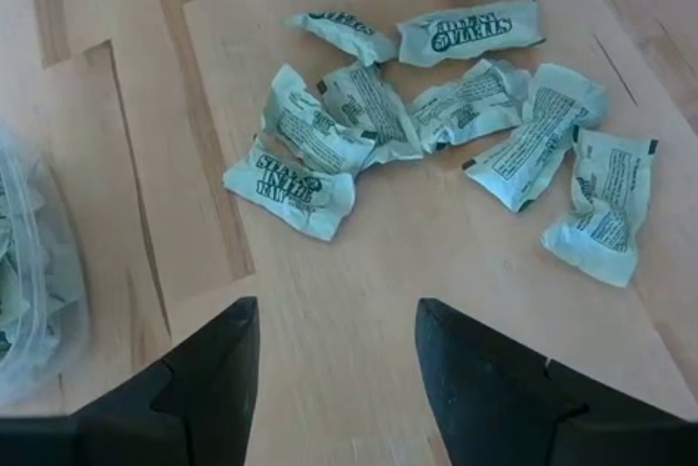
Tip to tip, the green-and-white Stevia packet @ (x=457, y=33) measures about 0.058 m.
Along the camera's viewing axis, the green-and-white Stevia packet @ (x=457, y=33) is 0.203 m out.
